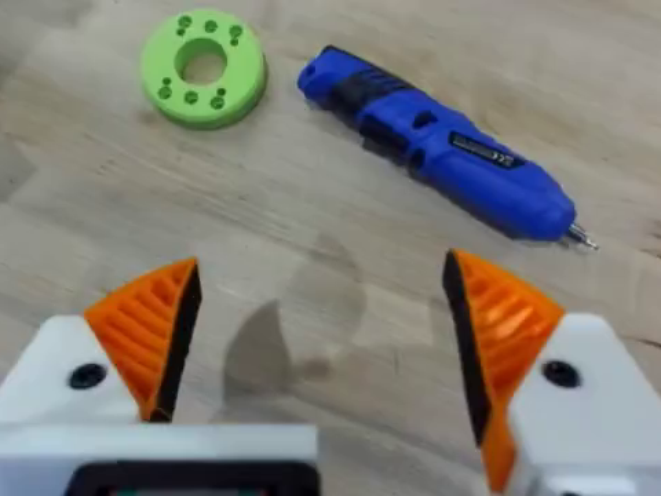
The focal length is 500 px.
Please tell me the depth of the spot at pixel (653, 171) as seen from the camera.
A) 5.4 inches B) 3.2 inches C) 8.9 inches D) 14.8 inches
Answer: D
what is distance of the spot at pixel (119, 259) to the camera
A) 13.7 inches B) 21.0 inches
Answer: A
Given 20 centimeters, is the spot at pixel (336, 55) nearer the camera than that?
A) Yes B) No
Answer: B
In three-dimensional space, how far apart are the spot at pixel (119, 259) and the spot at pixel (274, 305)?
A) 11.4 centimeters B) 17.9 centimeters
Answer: A
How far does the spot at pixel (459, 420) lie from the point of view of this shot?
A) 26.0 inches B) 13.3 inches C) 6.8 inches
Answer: B
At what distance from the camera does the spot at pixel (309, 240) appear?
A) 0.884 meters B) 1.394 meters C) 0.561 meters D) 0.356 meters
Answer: D
